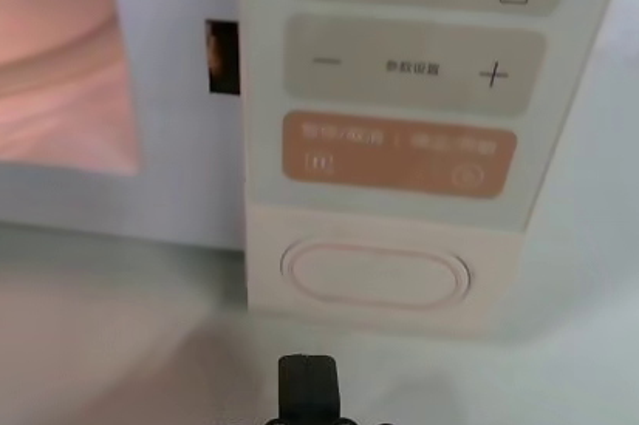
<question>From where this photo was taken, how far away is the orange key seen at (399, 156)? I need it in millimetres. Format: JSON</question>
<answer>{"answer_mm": 157}</answer>
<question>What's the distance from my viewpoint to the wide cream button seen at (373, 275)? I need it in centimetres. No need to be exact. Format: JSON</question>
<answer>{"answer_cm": 19}</answer>
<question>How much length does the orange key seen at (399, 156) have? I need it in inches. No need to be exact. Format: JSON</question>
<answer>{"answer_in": 2}</answer>
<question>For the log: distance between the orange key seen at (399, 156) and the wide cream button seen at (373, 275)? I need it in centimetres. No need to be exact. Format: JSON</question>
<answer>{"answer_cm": 5}</answer>
